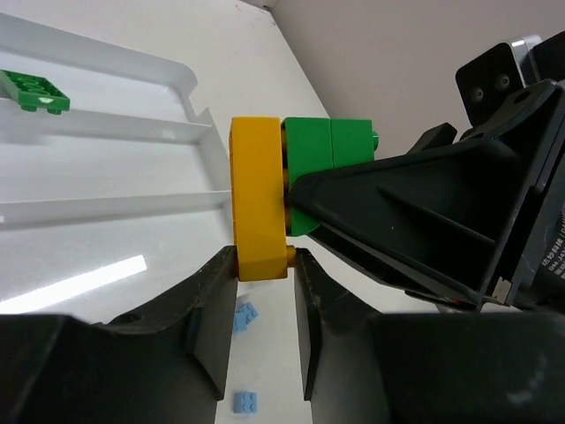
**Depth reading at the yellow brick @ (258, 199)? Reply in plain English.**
The yellow brick @ (258, 199) sits about 133 millimeters away.

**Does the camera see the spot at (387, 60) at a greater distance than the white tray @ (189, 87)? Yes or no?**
yes

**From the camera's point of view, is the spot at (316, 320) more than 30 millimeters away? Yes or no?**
yes

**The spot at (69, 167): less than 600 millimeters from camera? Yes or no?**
yes

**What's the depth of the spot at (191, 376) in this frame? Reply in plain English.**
It's about 68 millimeters away.

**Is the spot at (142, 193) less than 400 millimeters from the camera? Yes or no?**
yes

